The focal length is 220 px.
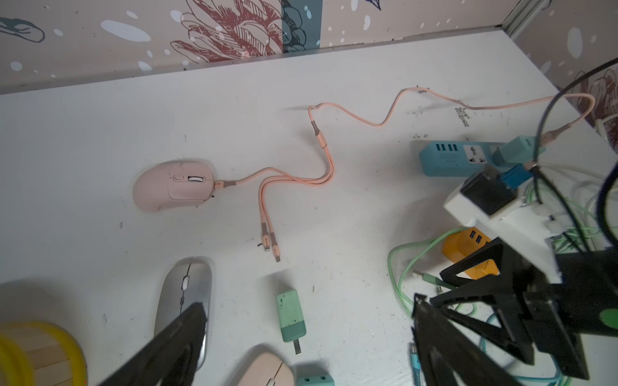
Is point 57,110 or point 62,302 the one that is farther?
point 57,110

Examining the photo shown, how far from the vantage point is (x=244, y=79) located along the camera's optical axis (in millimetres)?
423

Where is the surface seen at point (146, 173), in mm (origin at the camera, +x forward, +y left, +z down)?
(297, 221, -19)

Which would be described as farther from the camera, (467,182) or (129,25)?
(129,25)

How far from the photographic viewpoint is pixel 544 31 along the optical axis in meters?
0.562

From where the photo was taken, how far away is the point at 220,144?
0.362m

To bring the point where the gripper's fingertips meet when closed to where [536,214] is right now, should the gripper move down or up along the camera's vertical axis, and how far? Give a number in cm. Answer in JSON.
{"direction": "up", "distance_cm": 3.1}

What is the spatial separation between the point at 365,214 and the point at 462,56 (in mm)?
475

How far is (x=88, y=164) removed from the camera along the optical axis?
0.326m

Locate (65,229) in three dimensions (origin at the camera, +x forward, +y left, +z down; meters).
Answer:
(0.288, 0.322, 0.051)

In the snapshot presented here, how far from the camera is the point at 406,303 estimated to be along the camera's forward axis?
0.294 metres

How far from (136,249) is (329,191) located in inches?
10.88

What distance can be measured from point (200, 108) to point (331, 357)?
41.1 centimetres

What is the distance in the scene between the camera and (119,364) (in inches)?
9.40

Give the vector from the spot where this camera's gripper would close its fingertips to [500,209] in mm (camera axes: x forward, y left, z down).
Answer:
(87, -162, -34)

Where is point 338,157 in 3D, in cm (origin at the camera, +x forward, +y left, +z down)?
(37.4, -5.2, -5.0)

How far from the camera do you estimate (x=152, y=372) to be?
0.209 feet

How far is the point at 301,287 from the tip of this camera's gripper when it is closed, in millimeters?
207

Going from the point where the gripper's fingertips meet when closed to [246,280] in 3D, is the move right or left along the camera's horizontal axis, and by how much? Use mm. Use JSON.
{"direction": "left", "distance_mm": 81}

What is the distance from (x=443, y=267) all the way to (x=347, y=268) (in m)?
0.143

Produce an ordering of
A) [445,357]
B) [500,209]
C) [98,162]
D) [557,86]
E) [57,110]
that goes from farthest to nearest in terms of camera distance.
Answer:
[557,86] > [57,110] > [98,162] > [500,209] > [445,357]

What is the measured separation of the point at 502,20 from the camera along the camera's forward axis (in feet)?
2.007

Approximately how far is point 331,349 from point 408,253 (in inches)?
6.40

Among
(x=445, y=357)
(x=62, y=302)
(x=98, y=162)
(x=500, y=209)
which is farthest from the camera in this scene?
(x=98, y=162)

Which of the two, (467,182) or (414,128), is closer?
(467,182)

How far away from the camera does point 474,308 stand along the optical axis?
301 mm

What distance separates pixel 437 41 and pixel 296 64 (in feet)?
1.204
